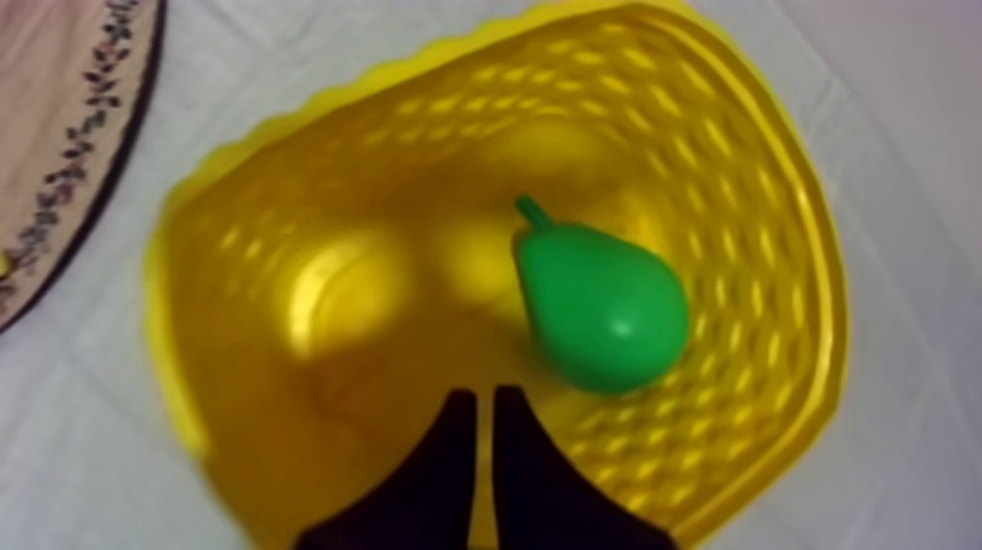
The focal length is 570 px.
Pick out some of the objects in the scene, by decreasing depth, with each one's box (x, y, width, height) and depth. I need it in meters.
yellow plastic basket: [148, 0, 700, 549], 0.224 m
green toy pear: [516, 196, 172, 197], 0.217 m
round floral placemat: [0, 0, 165, 331], 0.186 m

